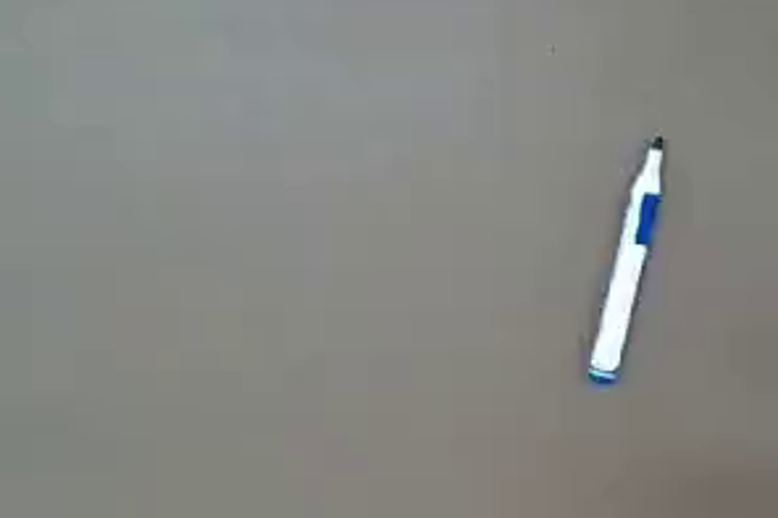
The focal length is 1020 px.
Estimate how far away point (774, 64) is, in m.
0.544
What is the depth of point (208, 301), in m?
0.584
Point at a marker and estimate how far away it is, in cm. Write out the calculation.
Position in the image: (650, 185)
Opposite edges: (600, 381), (659, 141)
Apparent size = sqrt((659 - 600)**2 + (381 - 141)**2) = 247 px
True size ~ 13.4 cm
Distance from the camera = focal length * true size / apparent size = 1020 * 13.4 / 247 = 55.3 cm
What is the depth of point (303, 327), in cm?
58.3
